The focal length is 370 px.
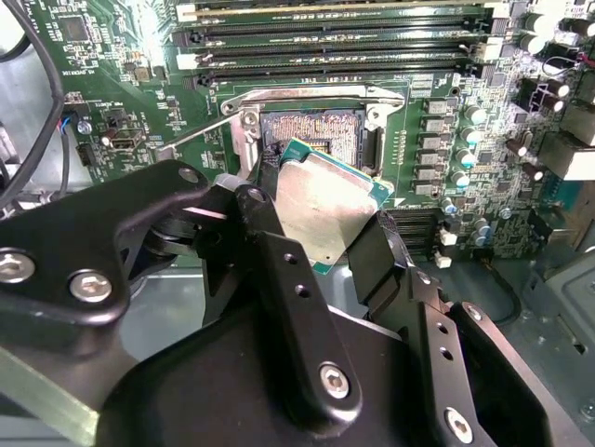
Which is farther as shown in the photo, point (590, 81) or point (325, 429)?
point (590, 81)

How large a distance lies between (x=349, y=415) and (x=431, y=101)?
0.183 m

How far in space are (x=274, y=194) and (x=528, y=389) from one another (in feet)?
0.314

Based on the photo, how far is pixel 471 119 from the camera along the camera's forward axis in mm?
204

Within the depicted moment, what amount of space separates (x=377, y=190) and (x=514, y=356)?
0.238ft

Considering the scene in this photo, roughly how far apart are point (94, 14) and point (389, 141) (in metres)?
0.170

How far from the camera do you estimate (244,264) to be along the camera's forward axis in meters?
0.096

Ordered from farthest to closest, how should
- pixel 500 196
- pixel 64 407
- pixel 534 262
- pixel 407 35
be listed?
pixel 534 262
pixel 500 196
pixel 407 35
pixel 64 407

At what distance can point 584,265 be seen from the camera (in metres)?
0.205

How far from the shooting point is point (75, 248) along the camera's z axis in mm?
70

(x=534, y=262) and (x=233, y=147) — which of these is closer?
(x=233, y=147)

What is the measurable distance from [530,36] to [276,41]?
5.02 inches

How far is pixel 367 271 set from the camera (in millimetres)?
136

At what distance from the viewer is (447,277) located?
260mm

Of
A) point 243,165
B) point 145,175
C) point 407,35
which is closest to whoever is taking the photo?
point 145,175

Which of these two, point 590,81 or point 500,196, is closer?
point 590,81

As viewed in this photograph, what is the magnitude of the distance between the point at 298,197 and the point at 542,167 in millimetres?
170

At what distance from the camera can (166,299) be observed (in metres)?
0.253

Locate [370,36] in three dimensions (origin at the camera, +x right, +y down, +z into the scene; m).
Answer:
(0.038, -0.094, 0.185)

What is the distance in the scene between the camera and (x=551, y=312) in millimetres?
213

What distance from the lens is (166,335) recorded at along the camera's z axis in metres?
0.227

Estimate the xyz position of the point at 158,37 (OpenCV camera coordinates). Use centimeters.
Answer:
(-7.1, -9.5, 18.8)

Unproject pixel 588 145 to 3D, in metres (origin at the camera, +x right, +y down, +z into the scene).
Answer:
(0.155, -0.040, 0.193)
